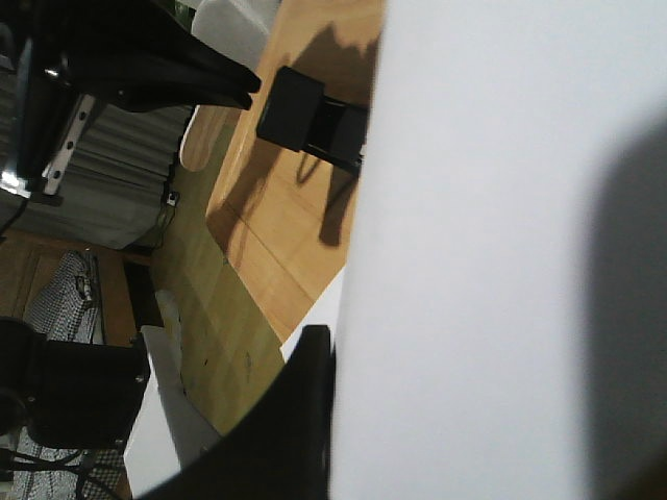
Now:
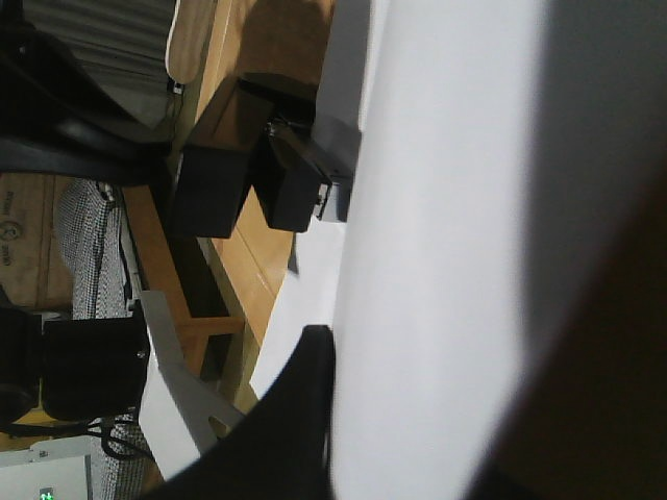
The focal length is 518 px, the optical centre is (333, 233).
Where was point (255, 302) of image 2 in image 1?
[275, 297]
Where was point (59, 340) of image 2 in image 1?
[61, 360]
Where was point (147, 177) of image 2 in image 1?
[239, 103]
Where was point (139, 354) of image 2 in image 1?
[137, 378]
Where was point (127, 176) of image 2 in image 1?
[227, 97]
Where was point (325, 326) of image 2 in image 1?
on the gripper
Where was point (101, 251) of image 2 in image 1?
hidden
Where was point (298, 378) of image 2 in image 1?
on the gripper
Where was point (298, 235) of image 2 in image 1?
hidden
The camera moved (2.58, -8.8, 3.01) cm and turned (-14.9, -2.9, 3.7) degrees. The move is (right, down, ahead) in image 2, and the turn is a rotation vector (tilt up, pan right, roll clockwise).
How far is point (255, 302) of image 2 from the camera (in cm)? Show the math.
Match in image 1: (275, 297)
Lens distortion: small
Corrected for the turn = (275, 297) rotated by (14.9, 2.9, -3.7) degrees = (301, 164)
Disparity in y = 164 - 302 = -138 px
Pixels from centre = 164 - 233 = -69 px
Depth = (focal length * move down - pixels from centre * move ahead) / disparity = (518 * (-8.8) - (-69) * 3.01) / (-138) = (-4558.4 - (-207.69)) / (-138) = -4350.71 / (-138) = 31.5 cm
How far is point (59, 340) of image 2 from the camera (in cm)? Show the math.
Match in image 1: (61, 360)
Lens distortion: small
Corrected for the turn = (61, 360) rotated by (14.9, 2.9, -3.7) degrees = (106, 237)
Disparity in y = 237 - 340 = -103 px
Pixels from centre = 237 - 233 = 4 px
Depth = (focal length * move down - pixels from centre * move ahead) / disparity = (518 * (-8.8) - 4 * 3.01) / (-103) = (-4558.4 - 12.04) / (-103) = -4570.44 / (-103) = 44.4 cm
